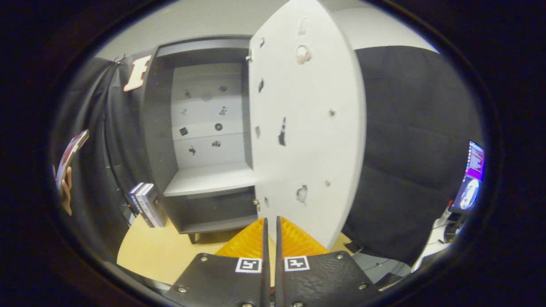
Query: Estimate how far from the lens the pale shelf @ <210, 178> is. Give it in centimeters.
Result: 52
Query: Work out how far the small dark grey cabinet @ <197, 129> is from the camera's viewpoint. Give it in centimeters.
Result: 63
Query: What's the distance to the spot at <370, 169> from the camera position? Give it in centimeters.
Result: 89
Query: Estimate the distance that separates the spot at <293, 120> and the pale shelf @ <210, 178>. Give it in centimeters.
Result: 43
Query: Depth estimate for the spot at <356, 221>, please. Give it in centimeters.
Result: 98
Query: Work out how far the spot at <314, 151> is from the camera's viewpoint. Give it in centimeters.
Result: 19
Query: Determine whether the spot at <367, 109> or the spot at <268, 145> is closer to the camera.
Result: spot at <268, 145>
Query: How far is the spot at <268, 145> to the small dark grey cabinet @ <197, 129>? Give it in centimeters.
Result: 46
